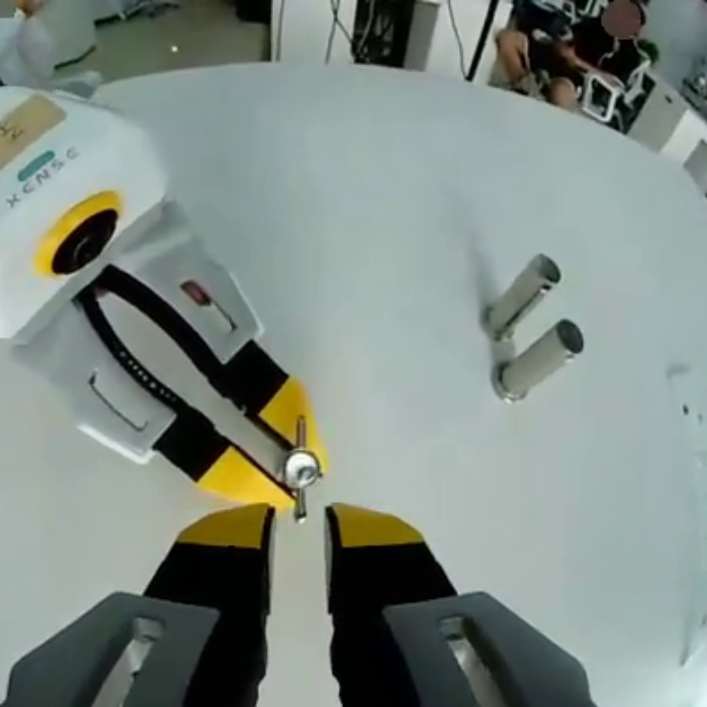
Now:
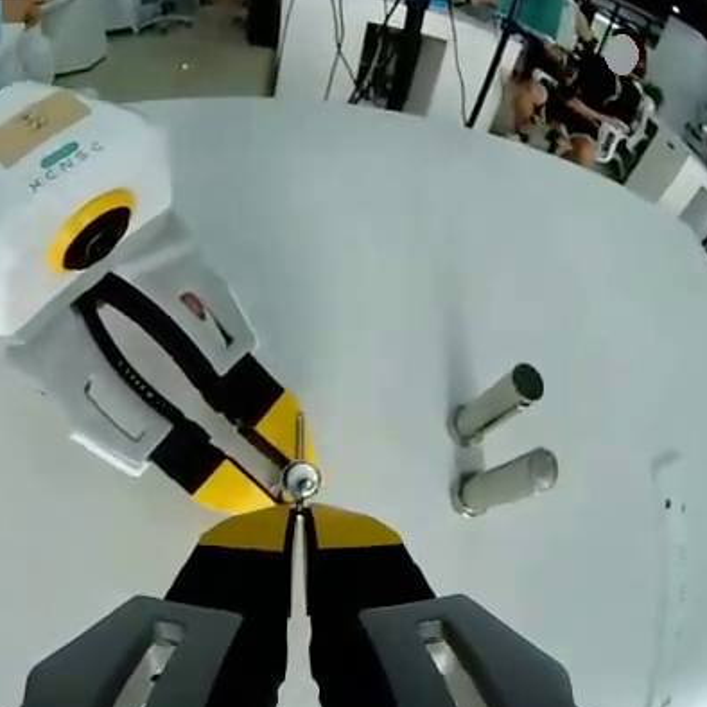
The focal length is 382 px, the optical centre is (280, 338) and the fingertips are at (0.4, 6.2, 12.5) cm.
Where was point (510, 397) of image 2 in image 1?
[533, 284]
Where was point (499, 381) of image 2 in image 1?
[520, 275]
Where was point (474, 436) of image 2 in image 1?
[505, 330]
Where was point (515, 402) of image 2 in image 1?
[539, 287]
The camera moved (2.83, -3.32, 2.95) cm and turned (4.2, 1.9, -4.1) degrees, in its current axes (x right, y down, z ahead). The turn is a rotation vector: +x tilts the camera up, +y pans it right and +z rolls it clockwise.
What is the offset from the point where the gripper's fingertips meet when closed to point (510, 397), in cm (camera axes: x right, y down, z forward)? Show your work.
Match in image 1: (533, 284)
Lens distortion: too large to triangulate
Depth by eye: about 15.0 cm
Right of the camera: about 10.5 cm
Down from the camera: about 2.7 cm
Offset = (right, down, depth) - fingertips = (10.5, 2.7, 15.0) - (0.4, 6.2, 12.5) = (10.1, -3.5, 2.5) cm
Between the fingers? no
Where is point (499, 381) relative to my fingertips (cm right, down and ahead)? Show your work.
Match in image 1: (520, 275)
Lens distortion: too large to triangulate
Depth by eye: about 16.1 cm
Right of the camera: about 10.5 cm
Down from the camera: about 2.1 cm
Offset = (right, down, depth) - fingertips = (10.5, 2.1, 16.1) - (0.4, 6.2, 12.5) = (10.1, -4.1, 3.6) cm
Between the fingers? no
